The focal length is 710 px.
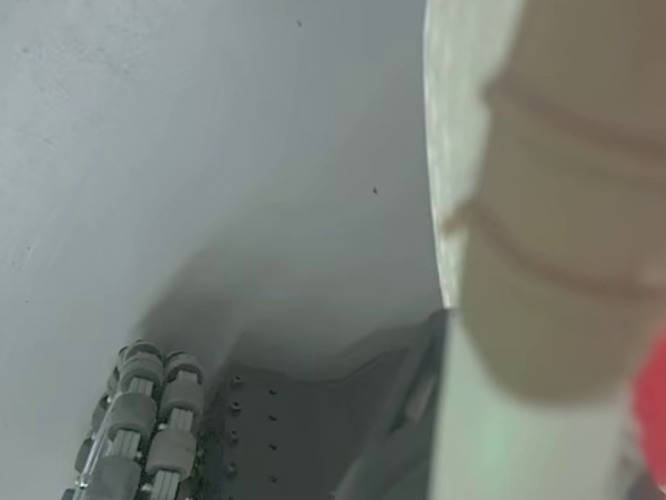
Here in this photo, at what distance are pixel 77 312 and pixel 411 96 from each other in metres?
0.228

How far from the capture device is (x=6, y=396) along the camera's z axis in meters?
0.472

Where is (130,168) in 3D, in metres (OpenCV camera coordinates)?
(-0.105, -0.044, 0.422)

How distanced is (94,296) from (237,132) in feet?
0.422

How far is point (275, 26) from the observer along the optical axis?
0.388 m

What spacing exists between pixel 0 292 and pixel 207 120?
15.1 centimetres

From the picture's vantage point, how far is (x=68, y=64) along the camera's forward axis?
1.297 ft

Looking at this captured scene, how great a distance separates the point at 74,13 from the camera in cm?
38.4

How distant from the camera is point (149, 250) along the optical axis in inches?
17.39

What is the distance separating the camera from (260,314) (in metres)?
0.458

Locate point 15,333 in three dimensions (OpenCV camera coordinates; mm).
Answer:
(-176, 48, 456)

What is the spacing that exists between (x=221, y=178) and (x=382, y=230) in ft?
0.308

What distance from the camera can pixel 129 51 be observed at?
393 millimetres

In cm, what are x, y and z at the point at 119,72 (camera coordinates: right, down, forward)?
(-10.4, -8.9, 39.8)

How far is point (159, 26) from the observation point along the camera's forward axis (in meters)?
0.389

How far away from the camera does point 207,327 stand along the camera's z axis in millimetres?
459
